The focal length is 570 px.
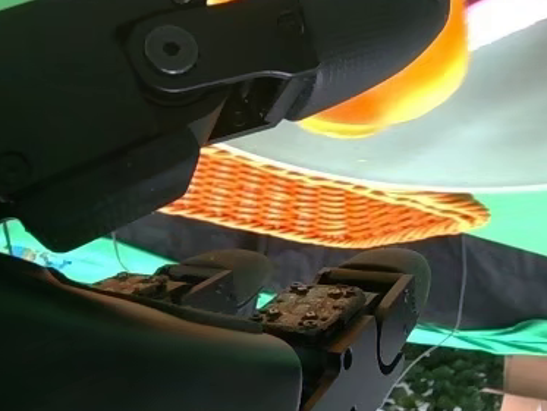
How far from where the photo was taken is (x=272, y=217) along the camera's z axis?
1.417 feet

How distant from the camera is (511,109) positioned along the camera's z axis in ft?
0.75

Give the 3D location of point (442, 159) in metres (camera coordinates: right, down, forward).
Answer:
(0.071, -0.019, 0.235)

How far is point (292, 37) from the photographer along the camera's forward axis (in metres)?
0.09

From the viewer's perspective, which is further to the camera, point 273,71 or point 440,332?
point 440,332

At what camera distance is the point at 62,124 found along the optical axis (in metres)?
0.07

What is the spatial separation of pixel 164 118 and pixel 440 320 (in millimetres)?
929

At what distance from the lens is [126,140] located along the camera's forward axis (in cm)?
7.6

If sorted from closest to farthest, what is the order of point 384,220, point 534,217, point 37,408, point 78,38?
point 37,408 < point 78,38 < point 384,220 < point 534,217

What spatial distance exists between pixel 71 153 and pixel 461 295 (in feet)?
3.11

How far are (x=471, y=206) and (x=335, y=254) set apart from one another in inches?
23.59

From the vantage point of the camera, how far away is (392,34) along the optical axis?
0.10 m

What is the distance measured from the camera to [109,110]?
0.247 ft

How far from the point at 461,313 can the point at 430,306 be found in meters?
0.06

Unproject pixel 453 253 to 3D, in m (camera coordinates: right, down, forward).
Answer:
(0.304, 0.080, 0.939)

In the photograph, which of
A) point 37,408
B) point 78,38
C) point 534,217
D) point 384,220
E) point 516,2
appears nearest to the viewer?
point 37,408

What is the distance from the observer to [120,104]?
76 millimetres

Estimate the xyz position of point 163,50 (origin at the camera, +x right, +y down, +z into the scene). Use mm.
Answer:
(-15, -21, 79)

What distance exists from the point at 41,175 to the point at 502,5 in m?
0.16

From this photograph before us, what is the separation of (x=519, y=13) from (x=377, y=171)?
0.08 metres

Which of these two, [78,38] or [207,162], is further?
[207,162]

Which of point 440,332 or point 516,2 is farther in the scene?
point 440,332

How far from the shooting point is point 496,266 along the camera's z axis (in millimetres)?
953
